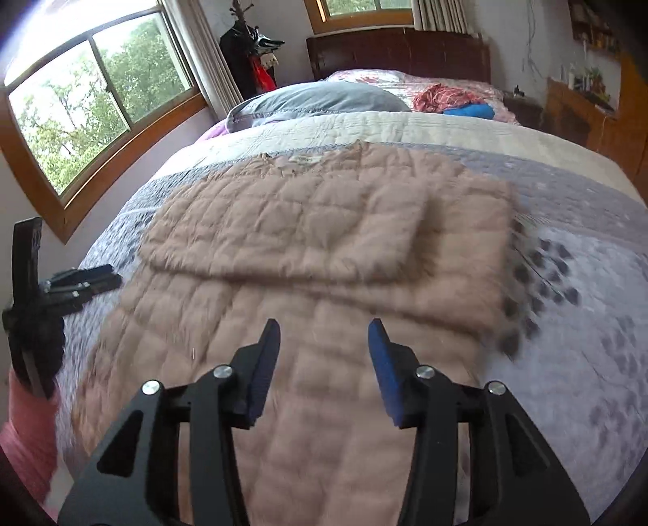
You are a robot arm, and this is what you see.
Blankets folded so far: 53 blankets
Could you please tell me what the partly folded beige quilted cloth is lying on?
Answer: A bed with grey patterned bedding
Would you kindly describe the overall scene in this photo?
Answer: This is a bedroom where a beige quilted blanket lies partly folded on a bed with grey, leaf-patterned bedding. Black gripper jaws reach in from the bottom, and another gripper and a pink sleeve are visible at the left. Behind are a wood-framed window with greenery outside and a second bed with a dark wooden headboard.
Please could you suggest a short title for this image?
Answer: Folding a Quilted Blanket
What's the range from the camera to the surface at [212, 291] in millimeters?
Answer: 255 millimeters.
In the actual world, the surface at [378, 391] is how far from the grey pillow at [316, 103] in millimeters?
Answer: 901 millimeters.
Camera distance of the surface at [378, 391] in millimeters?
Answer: 159 millimeters.
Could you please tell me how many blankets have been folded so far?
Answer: So far, 53 blankets have been folded.
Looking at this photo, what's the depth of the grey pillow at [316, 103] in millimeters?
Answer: 753 millimeters.
